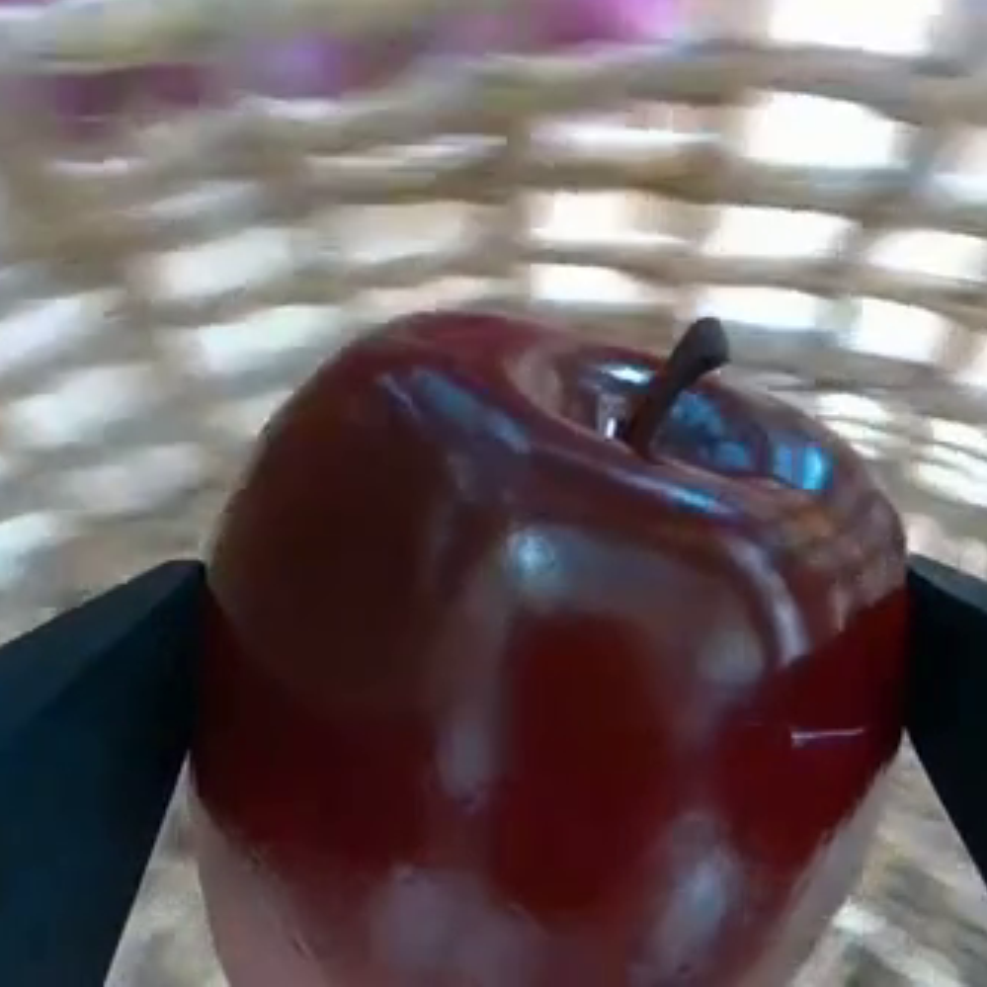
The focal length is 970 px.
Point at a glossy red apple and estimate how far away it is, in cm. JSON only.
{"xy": [555, 647], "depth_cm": 7.9}
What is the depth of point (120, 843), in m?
0.085
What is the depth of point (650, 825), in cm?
7.9
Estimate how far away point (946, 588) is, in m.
0.095
